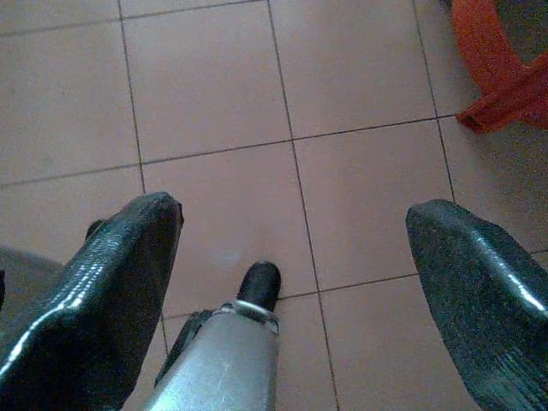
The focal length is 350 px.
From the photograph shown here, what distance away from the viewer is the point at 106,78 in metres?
0.693

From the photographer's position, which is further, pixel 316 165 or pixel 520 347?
pixel 316 165

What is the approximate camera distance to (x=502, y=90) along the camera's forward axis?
0.573 metres

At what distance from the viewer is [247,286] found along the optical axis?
62.6 centimetres

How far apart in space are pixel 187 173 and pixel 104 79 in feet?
0.834

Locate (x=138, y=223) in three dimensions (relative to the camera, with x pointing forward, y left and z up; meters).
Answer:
(0.075, 0.029, -0.005)

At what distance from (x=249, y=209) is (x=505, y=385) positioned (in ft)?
2.029

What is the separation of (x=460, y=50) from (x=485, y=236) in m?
0.708

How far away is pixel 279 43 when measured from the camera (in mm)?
713

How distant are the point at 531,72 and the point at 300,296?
0.510m

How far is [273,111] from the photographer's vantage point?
69.7 centimetres

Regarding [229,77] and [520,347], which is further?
[229,77]

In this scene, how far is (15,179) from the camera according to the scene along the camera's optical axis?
66.9cm

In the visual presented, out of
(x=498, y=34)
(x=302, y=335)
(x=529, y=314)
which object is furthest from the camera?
(x=302, y=335)

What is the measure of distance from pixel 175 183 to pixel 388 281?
1.474 feet

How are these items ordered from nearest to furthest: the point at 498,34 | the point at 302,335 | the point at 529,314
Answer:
the point at 529,314
the point at 498,34
the point at 302,335

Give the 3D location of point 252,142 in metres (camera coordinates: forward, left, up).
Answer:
(0.689, 0.045, 0.115)

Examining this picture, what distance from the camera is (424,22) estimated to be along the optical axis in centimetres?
71.8

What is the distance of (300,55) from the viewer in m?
0.712

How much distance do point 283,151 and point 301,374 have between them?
0.426 meters

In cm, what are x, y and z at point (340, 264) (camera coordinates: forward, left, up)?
(67.4, -12.6, -12.1)

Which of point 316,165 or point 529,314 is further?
point 316,165

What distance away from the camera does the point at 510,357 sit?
6.0 cm
